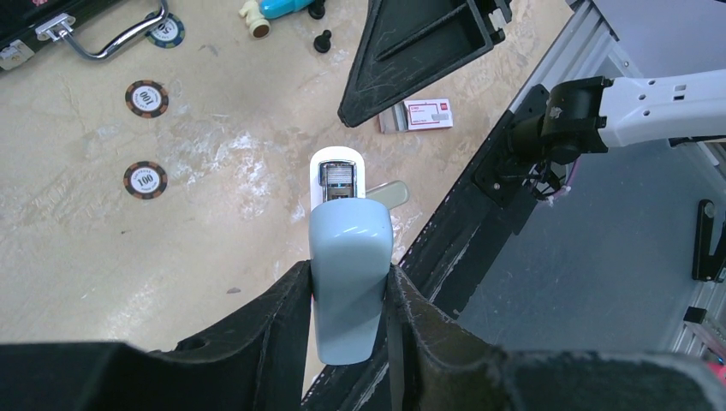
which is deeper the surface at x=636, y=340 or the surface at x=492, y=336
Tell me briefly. The surface at x=636, y=340 is the farther one.
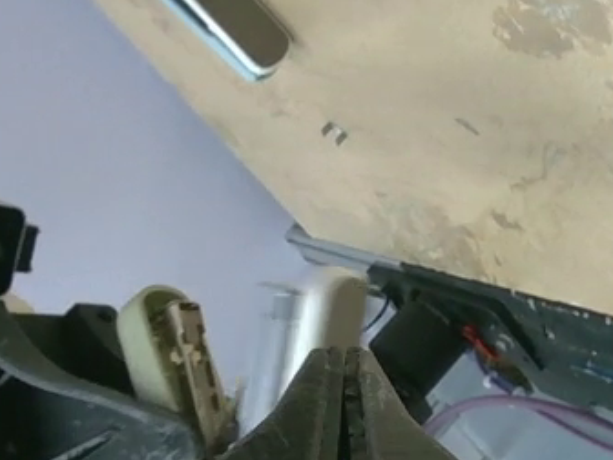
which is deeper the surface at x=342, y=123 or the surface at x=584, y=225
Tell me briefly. The surface at x=342, y=123 is the farther one.
